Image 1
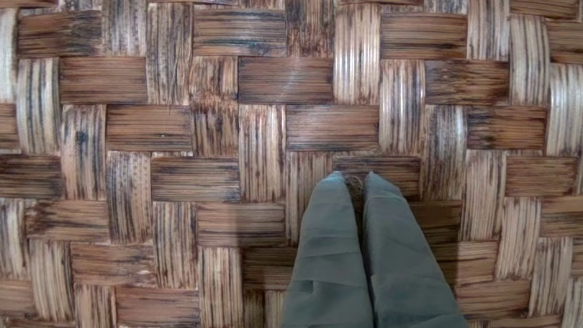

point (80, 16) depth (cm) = 12
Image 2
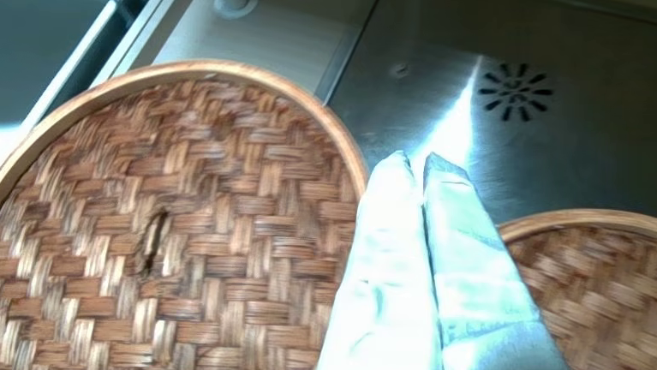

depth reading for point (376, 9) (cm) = 71
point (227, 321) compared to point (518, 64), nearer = point (227, 321)
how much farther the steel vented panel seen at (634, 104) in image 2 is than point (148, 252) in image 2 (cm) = 23
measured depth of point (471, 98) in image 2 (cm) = 63
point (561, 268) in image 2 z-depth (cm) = 37
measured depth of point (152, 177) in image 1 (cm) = 13
